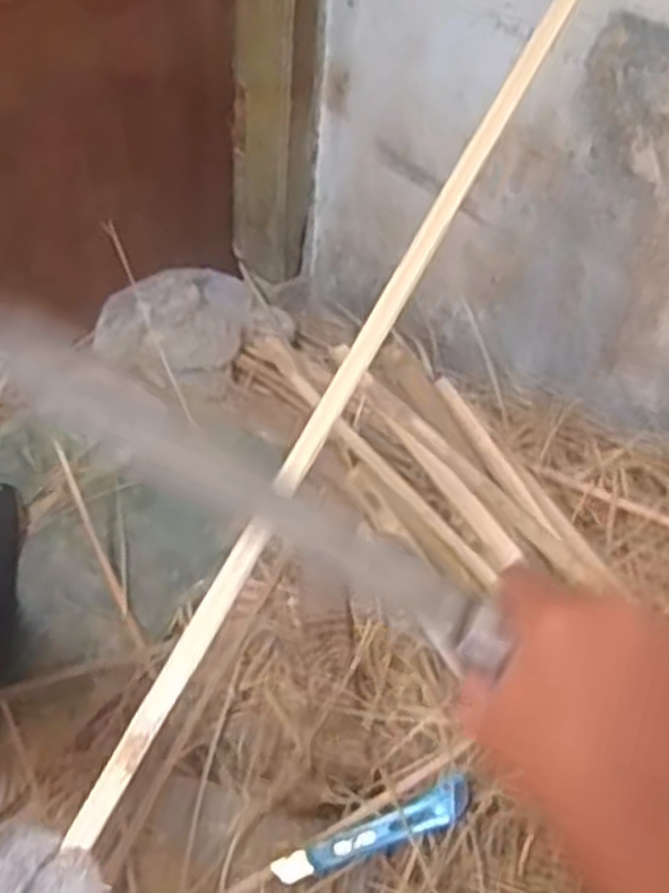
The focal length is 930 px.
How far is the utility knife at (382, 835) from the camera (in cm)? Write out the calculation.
Opposite edges: (279, 883), (469, 789)
Physical size parallel to the image plane ≈ 17.5 cm
Apparent size = √((469 − 279)² + (883 − 789)²) = 212 px
Depth = focal length × physical size / apparent size = 930 × 17.5 / 212 = 76.8 cm
